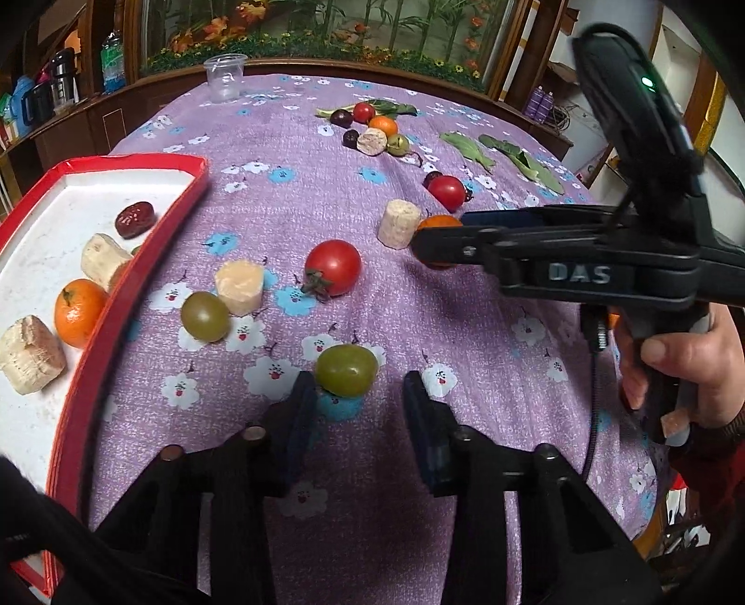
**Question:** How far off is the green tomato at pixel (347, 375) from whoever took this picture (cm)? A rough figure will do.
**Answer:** 12

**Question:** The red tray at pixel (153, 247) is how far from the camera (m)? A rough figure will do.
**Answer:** 0.13

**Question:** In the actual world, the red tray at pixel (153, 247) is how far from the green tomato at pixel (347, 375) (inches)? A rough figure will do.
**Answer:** 5

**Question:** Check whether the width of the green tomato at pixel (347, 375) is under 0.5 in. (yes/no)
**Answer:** No

